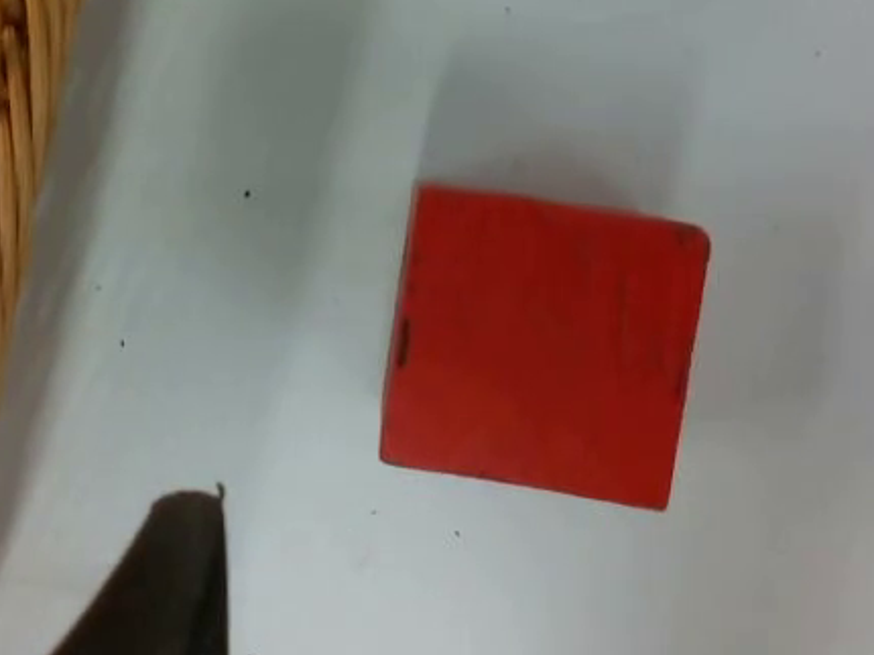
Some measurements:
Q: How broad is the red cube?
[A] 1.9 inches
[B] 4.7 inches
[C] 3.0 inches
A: A
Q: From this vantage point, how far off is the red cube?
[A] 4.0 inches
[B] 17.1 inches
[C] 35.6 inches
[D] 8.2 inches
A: D
